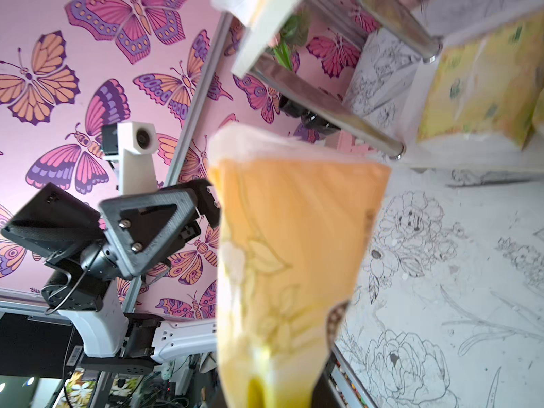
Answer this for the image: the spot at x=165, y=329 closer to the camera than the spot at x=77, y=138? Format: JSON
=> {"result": true}
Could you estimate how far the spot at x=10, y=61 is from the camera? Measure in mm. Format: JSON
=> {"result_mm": 520}
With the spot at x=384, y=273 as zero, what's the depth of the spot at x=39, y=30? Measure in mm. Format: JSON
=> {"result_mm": 114}
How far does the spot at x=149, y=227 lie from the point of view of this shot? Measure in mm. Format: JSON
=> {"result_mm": 188}
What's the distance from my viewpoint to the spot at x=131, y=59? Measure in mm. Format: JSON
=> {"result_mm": 583}
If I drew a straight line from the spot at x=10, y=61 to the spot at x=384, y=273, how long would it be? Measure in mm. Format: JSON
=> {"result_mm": 905}
